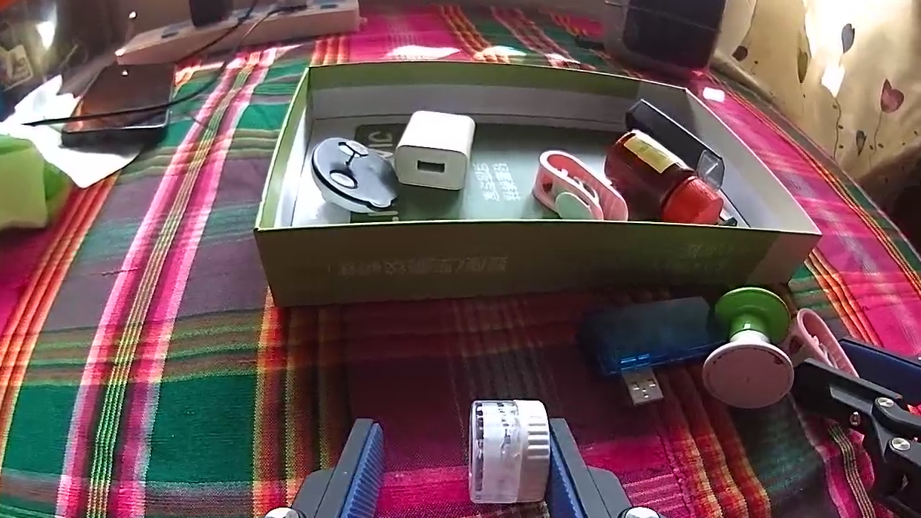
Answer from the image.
Would a ruler show the white charger as wider than 0.016 meters?

yes

Estimate the camera's range to the phone at column 138, row 85. (in meters)

0.254 meters

When you look at this picture and think about how far things are from the camera, which would you say is nearer, the white charger or the plaid cloth?

the plaid cloth

